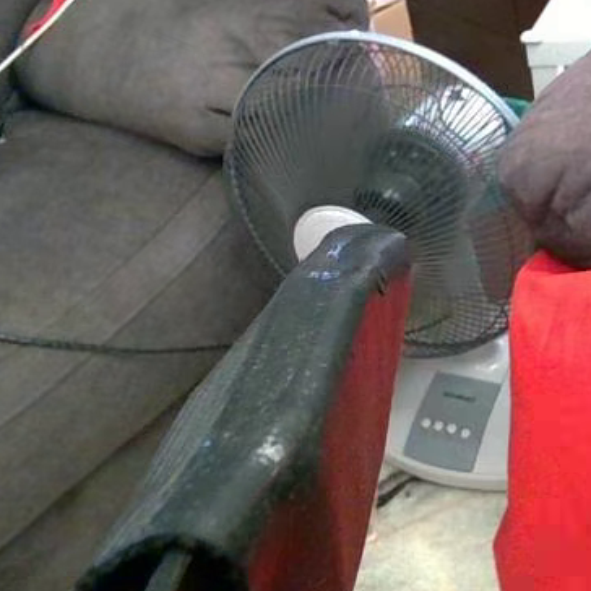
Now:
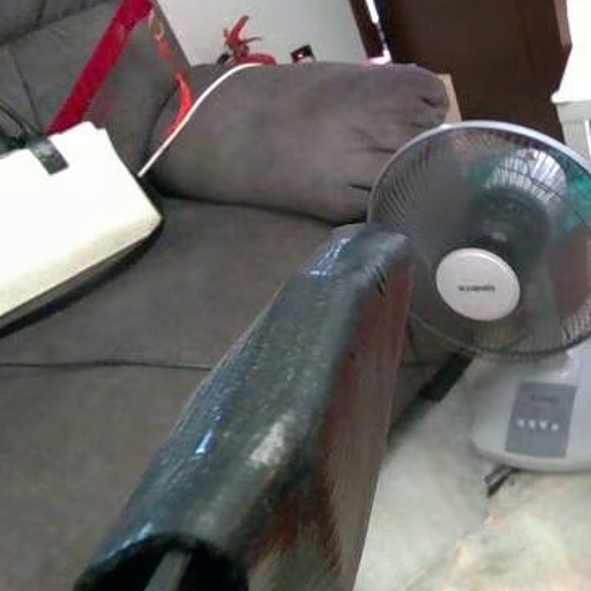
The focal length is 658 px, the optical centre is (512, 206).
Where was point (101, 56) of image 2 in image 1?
out of view
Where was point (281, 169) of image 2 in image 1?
[137, 82]
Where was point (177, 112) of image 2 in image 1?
[50, 5]
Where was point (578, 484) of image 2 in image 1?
[485, 506]
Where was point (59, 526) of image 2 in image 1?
out of view
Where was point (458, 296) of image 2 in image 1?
hidden
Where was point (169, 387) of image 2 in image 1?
out of view
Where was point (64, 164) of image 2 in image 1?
out of view
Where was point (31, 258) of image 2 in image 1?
out of view
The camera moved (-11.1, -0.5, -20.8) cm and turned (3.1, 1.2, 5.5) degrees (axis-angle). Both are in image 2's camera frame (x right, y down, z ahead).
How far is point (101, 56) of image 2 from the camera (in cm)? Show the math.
Match in image 1: out of view, so can't triangulate
Estimated depth ≈ 99.6 cm
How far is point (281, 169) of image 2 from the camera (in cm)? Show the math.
Match in image 1: (137, 82)
Lens distortion: small
Without the rotation = (137, 82) rotated by (-3.1, -1.2, -5.5) degrees = (113, 154)
Disparity in x = 113 − 281 = -168 px
Pixels from centre = 113 − 512 = -399 px
Depth = (focal length × move right − pixels from centre × move ahead) ÷ disparity = (658 × (-11.1) − (-399) × (-20.8)) ÷ (-168) = (-7303.8 − 8299.2) ÷ (-168) = -15603 ÷ (-168) = 92.9 cm
